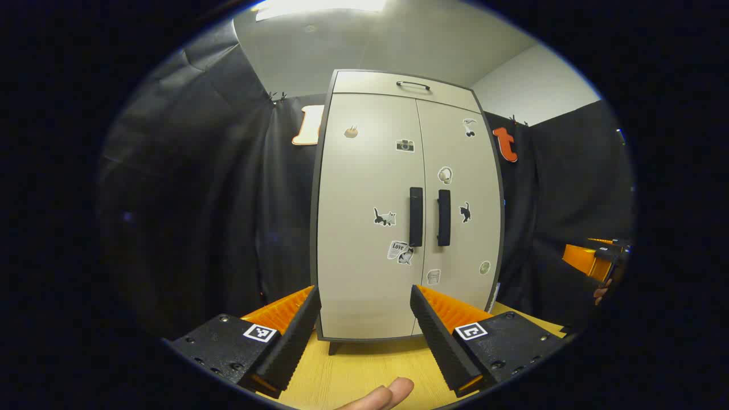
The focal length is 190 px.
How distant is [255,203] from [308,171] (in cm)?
32.0

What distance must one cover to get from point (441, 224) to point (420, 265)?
0.389ft

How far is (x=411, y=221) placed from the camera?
0.369 meters

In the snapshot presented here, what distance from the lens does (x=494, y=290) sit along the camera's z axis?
0.389m

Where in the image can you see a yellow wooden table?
[364, 370]

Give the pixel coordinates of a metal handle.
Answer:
(413, 85)

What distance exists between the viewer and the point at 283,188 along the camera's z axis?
0.807 m

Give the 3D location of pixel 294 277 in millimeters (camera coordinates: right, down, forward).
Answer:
(-345, 393, 790)

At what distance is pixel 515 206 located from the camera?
721 millimetres

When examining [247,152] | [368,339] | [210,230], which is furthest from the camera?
[247,152]

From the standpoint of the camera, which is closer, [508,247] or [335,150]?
[335,150]

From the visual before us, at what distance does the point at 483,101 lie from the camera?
1080 mm

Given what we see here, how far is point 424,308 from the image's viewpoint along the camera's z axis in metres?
0.101

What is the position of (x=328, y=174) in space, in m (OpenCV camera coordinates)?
(-0.079, -0.084, 0.397)

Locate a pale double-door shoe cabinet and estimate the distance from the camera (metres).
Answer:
[370, 171], 0.403 metres

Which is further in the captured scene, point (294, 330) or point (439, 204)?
point (439, 204)

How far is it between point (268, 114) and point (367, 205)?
90.9 cm

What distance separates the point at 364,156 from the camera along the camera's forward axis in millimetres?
405

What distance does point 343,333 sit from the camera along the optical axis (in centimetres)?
37.7

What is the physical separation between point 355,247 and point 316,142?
664mm
